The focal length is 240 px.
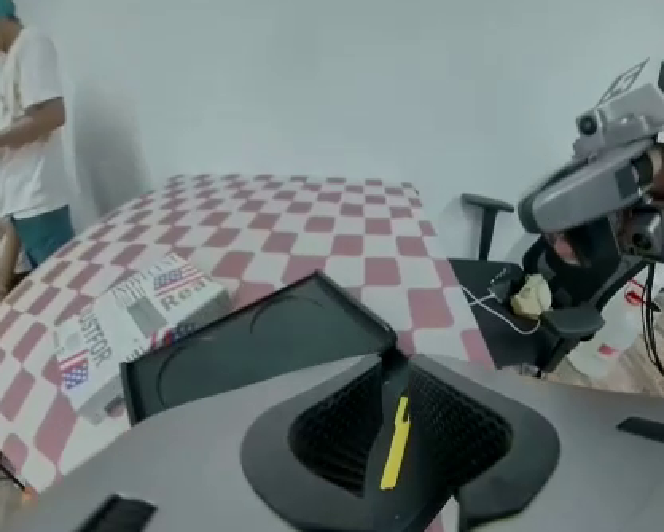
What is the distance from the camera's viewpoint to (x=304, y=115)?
2.499 ft

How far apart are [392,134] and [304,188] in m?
0.366

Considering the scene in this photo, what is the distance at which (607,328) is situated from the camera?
60.5 centimetres

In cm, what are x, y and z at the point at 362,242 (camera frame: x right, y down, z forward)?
(6.4, -4.9, 51.1)

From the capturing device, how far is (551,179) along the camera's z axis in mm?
120

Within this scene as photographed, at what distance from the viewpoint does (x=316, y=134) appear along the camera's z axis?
799 millimetres

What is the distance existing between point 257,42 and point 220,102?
25.6 centimetres

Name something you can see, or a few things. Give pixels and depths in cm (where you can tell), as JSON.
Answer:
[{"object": "matte black box", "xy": [255, 343], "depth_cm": 24.7}, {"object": "slim yellow stick", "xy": [395, 451]}]

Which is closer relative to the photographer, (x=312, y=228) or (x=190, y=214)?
(x=312, y=228)

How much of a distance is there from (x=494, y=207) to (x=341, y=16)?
895mm

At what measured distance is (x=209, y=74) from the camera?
70.8 centimetres

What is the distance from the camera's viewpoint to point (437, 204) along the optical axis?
34.61 inches

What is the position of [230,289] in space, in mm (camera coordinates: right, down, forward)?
(-172, 40, 411)

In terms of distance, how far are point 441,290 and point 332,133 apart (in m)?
0.686

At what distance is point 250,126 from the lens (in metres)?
0.814

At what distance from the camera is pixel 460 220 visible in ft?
2.949

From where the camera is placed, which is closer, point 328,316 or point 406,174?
point 328,316

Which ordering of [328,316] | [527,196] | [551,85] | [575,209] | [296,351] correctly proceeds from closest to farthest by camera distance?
[575,209]
[527,196]
[296,351]
[328,316]
[551,85]
